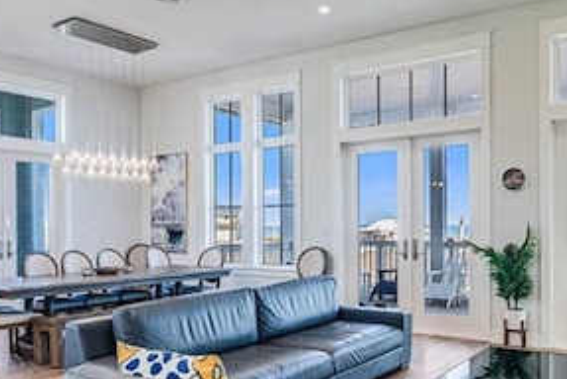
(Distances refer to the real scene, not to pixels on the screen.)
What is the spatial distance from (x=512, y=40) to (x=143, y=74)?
16.3 ft

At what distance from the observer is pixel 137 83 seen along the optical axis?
373 inches

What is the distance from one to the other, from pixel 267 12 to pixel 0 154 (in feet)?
12.9

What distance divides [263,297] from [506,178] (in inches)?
132

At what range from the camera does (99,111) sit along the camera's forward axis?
9024 millimetres

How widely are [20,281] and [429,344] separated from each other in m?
4.17

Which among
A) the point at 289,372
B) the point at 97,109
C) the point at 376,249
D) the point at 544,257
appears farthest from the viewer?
the point at 97,109

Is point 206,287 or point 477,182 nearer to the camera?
point 477,182

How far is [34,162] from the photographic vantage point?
8.22m

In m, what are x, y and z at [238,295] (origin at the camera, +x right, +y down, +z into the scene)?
(-0.32, 0.75, 4.23)

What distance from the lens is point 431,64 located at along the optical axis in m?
7.22

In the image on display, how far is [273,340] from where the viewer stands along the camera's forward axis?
435 centimetres

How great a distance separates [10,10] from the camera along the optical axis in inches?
249

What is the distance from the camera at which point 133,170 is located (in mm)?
7436

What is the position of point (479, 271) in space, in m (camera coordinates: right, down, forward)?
(2.13, 0.92, 6.77)

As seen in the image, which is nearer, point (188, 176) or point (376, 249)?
point (376, 249)

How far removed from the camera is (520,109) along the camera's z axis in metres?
6.52

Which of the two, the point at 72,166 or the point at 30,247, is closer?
the point at 72,166

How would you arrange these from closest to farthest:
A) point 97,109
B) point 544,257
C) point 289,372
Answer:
1. point 289,372
2. point 544,257
3. point 97,109

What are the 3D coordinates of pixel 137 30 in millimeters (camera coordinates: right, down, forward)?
(-1664, -1767, 7044)

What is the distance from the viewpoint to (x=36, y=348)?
543 centimetres

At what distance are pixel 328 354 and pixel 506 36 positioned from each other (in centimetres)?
424

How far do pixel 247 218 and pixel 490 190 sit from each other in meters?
3.33
